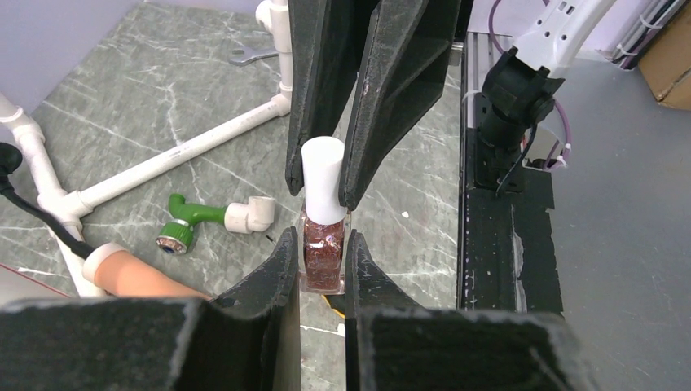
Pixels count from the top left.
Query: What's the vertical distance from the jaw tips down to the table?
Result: about 28.7 cm
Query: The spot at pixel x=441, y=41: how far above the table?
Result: about 33.7 cm
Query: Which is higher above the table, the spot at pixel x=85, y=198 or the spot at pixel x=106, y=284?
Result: the spot at pixel x=106, y=284
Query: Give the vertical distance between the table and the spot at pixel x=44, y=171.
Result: about 2.7 cm
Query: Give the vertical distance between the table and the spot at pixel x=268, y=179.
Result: about 0.0 cm
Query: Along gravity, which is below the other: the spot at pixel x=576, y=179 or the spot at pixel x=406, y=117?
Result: the spot at pixel x=576, y=179
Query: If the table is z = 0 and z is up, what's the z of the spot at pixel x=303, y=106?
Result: about 33.7 cm
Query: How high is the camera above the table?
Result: about 42.3 cm
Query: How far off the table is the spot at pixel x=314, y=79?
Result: about 34.4 cm
